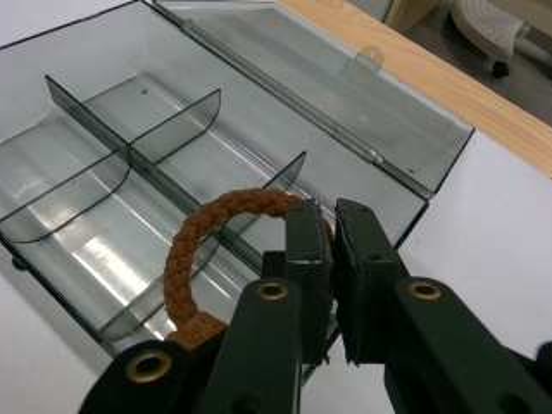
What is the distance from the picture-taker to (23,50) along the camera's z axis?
169 millimetres

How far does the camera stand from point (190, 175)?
0.640ft

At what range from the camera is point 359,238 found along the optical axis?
0.270 feet

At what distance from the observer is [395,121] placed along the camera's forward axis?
244mm

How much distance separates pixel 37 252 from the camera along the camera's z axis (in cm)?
16.3

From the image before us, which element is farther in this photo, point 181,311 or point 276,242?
point 276,242

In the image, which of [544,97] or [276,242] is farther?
[544,97]

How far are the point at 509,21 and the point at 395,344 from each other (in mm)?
1844

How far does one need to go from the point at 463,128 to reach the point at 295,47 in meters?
0.132

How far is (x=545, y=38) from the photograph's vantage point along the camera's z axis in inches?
59.87

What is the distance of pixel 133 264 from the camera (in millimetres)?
166

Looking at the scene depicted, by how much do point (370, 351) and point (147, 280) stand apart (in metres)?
0.115

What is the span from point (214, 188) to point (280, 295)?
0.429 feet

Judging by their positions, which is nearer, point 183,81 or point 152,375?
point 152,375

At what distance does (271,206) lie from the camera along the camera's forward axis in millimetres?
100

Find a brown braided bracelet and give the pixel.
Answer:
[188,237]

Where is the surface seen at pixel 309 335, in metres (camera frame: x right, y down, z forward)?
(0.007, 0.026, 0.075)

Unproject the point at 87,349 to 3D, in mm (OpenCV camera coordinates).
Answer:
(-72, 55, 147)
